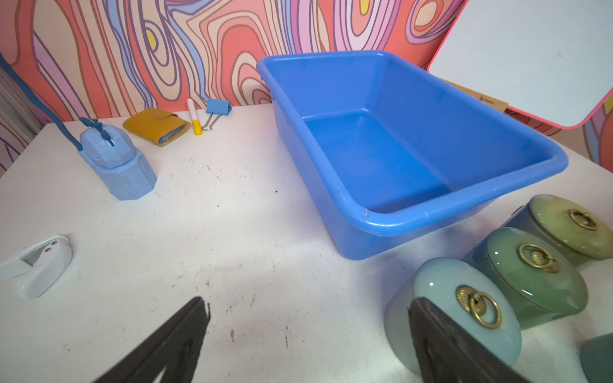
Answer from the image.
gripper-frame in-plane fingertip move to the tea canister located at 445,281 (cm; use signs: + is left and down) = [-12, 6]
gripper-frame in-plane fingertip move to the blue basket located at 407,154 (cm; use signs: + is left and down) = [-21, 6]
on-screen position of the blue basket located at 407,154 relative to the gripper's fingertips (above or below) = above
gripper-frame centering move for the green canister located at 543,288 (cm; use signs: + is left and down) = [-20, 7]
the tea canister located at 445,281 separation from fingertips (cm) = 15
